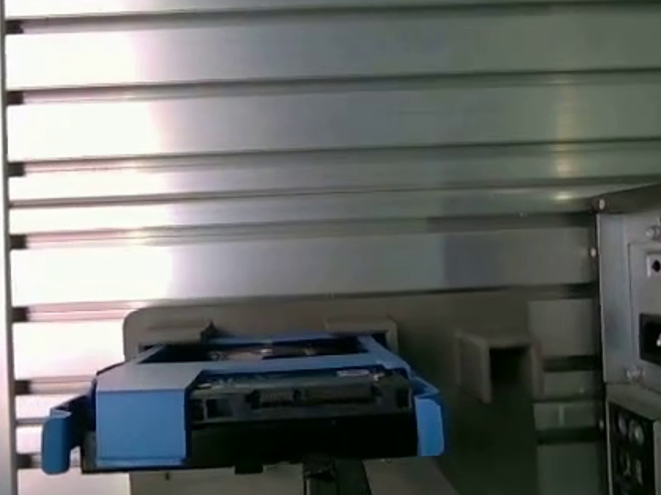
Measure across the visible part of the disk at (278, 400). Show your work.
Physical span: about 11.4 cm
Opposite edges: (61, 404), (442, 398)
Span in the image = sqrt((442 - 61)^2 + (404 - 398)^2) = 381 px
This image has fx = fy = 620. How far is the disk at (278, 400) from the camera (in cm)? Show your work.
Depth = focal length * physical span / span in the image = 620 * 11.4 / 381 = 18.6 cm
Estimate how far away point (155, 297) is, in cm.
33.8
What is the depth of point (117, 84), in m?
0.34
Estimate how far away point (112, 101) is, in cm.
34.2
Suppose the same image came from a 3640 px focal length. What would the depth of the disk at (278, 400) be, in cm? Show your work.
Depth = focal length * physical span / span in the image = 3640 * 11.4 / 381 = 108.9 cm
